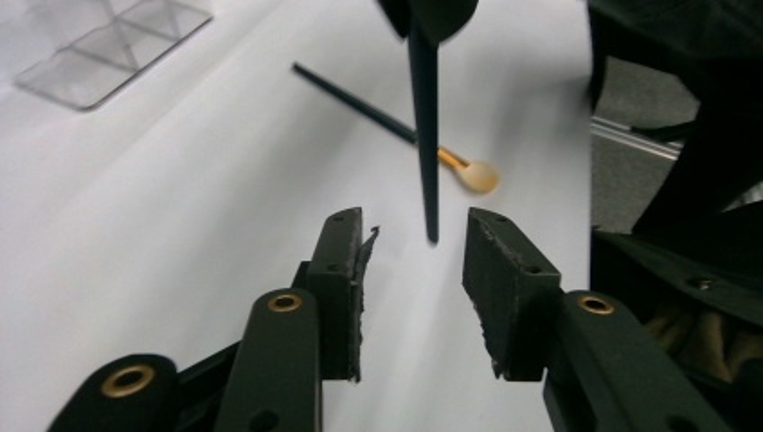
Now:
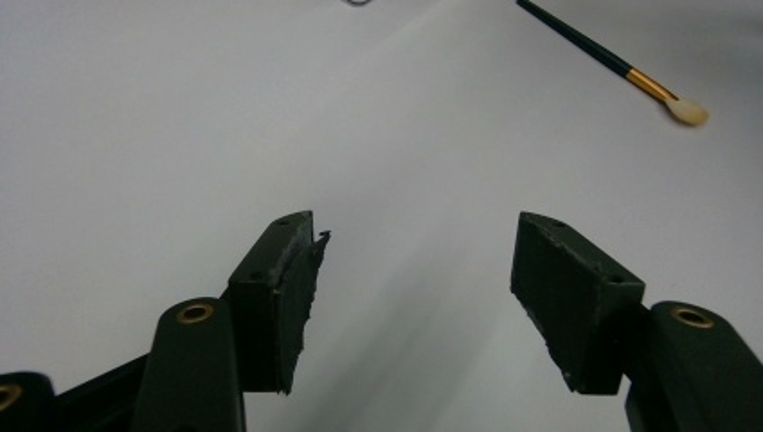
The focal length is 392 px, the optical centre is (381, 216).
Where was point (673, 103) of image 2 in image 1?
[463, 170]
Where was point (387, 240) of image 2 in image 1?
out of view
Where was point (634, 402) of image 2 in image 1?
on the gripper
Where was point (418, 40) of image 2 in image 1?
[169, 146]
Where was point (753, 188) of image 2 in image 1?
[549, 251]
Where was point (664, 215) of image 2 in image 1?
[468, 315]
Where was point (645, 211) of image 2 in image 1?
[446, 318]
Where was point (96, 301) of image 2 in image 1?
out of view
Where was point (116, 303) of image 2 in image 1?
out of view
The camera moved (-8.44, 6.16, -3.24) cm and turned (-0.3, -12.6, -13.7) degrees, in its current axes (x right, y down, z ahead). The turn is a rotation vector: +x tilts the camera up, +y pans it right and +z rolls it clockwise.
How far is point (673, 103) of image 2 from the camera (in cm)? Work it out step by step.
In image 1: (463, 170)
Lens distortion: small
Without the rotation = (463, 170) rotated by (0.3, 12.6, 13.7) degrees = (568, 197)
Shift in x = 568 - 673 = -105 px
Pixels from centre = 568 - 381 = 187 px
Depth = (focal length * move right - pixels from centre * move ahead) / shift = (392 * (-8.44) - 187 * (-3.24)) / (-105) = (-3308.48 - (-605.88)) / (-105) = -2702.6 / (-105) = 25.7 cm
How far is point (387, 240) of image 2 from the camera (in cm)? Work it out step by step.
In image 1: out of view, so can't triangulate
Depth: about 19.3 cm
